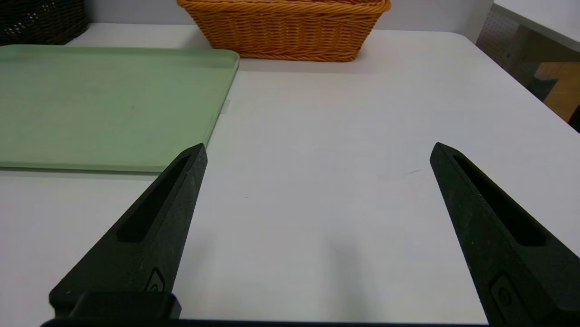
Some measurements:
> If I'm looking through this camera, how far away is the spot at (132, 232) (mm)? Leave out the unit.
79
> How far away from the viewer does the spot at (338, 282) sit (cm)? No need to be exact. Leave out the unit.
20
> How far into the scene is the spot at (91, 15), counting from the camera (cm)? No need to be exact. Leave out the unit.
58
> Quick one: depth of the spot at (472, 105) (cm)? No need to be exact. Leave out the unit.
37
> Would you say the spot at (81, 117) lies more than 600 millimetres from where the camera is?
no
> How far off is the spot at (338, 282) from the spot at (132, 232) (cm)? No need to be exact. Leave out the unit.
15
